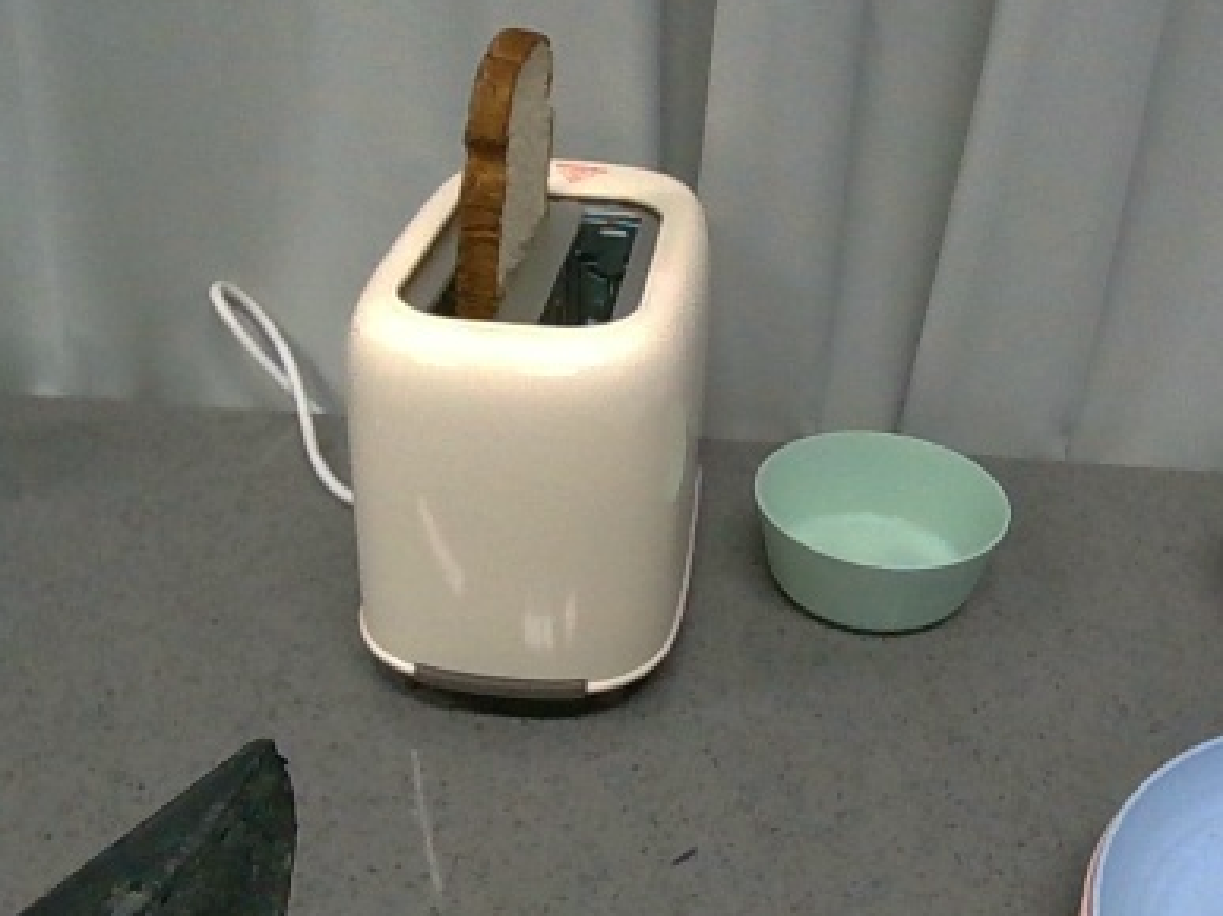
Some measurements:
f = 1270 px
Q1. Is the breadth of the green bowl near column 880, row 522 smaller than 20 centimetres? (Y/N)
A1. Y.

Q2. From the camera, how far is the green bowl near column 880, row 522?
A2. 25.4 inches.

